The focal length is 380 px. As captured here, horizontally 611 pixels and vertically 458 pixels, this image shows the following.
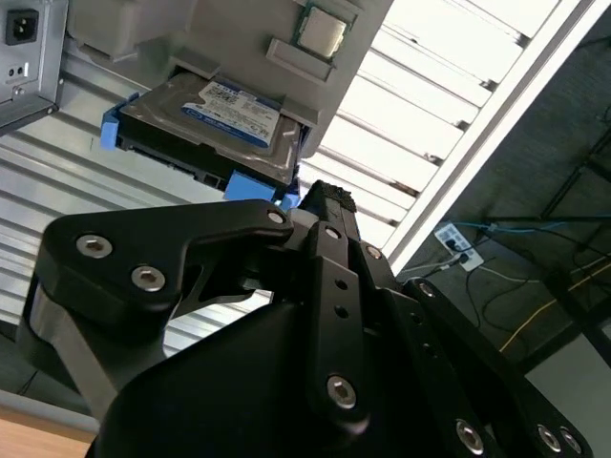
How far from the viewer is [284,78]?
327mm

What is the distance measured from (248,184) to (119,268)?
14.8 centimetres

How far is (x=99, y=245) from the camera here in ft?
0.243

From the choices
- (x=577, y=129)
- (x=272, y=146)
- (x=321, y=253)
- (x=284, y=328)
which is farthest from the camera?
(x=577, y=129)

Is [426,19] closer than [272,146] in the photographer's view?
No

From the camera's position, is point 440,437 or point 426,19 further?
point 426,19

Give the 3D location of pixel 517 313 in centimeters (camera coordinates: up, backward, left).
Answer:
(-36.0, -156.9, -89.5)

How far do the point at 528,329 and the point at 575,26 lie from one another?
162.8 cm

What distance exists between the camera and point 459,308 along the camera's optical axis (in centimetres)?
157.4

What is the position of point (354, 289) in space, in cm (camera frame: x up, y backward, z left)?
(-1.6, -9.4, -1.3)

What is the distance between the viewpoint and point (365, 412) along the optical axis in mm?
62

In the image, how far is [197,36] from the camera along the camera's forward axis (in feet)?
1.028

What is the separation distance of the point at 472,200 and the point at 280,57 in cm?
116.6

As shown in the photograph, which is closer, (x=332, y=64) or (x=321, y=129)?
(x=332, y=64)

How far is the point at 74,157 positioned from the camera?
1.266 feet

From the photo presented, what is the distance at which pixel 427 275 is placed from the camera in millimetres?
1494

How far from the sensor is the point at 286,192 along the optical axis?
220 mm

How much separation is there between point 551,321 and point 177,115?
182.1cm

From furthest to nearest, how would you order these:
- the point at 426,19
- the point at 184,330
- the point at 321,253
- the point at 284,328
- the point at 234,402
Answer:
the point at 184,330, the point at 426,19, the point at 321,253, the point at 284,328, the point at 234,402

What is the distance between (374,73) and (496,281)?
1387mm

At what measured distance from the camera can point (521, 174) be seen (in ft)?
4.087

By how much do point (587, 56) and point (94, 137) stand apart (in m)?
1.279

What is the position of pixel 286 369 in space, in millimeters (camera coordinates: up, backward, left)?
(-27, -72, 3)
